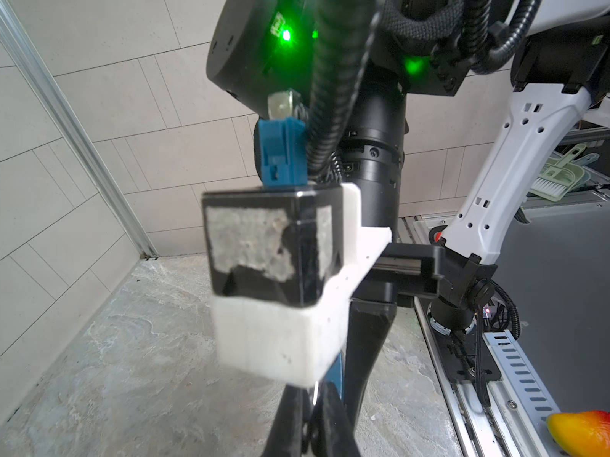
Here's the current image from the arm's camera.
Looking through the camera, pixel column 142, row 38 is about 52.8 cm away.
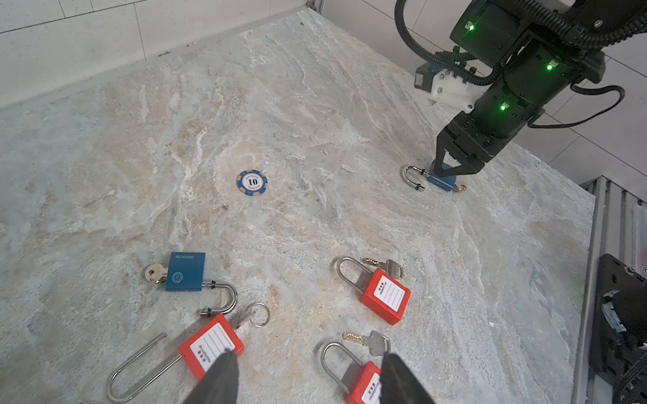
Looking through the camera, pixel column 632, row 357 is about 40.7 cm away.
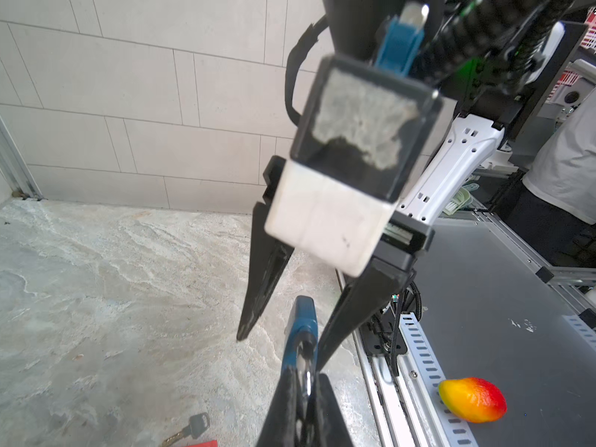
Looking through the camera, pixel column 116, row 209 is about 58.1 cm away.
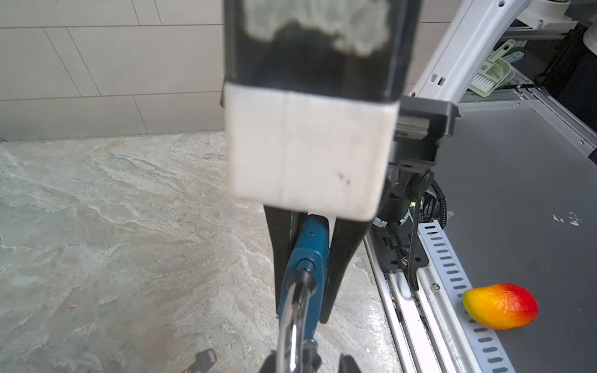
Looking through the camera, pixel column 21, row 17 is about 51.7 cm away.
